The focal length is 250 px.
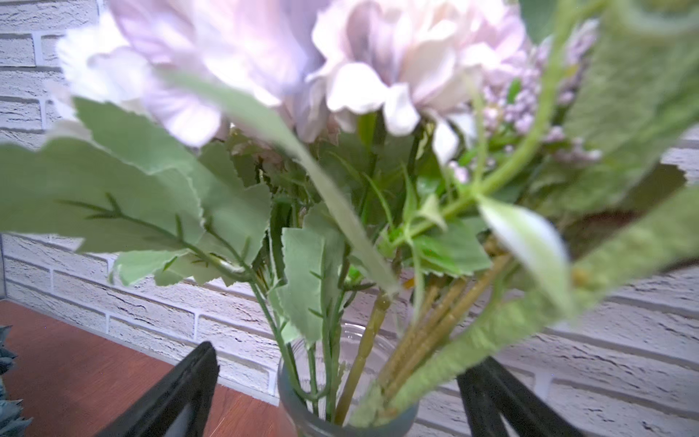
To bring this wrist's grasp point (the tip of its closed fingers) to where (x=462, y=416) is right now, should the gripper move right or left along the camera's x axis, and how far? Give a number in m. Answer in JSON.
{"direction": "right", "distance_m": 0.150}

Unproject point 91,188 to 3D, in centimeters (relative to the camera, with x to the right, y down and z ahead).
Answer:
(-6.4, -0.6, 6.5)

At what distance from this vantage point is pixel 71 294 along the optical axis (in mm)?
446

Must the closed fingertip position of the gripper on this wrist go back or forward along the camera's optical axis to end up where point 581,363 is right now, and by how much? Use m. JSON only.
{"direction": "forward", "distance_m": 0.158}

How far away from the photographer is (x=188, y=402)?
7.4 centimetres

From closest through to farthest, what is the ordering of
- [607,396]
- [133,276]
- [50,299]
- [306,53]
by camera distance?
[306,53] → [133,276] → [607,396] → [50,299]

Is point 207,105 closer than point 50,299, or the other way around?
point 207,105

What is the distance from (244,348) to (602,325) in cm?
42.2

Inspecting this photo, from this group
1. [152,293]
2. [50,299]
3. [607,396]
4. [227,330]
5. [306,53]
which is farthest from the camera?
[50,299]

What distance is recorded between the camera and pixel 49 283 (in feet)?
1.509

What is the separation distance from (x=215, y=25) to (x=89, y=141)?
0.043 metres

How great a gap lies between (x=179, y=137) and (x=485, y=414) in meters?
0.122

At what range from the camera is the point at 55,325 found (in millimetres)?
411

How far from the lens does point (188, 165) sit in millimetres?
73

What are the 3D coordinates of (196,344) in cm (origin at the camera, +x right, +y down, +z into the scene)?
(-21.5, 19.0, 38.0)

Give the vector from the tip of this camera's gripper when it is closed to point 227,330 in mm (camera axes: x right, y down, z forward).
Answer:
(-158, 112, 269)

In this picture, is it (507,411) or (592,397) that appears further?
(592,397)

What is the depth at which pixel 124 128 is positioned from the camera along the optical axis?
64 mm

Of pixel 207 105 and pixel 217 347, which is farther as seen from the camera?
pixel 217 347

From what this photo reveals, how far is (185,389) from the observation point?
7.1 centimetres

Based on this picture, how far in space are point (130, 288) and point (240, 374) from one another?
0.755ft

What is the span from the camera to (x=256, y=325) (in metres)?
0.350

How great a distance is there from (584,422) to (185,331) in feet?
1.677

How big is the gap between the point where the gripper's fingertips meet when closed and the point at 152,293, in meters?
0.426

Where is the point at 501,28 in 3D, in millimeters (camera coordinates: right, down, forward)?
(37, -39, 55)

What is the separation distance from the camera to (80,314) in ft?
1.455

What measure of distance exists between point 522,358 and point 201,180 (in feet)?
1.141
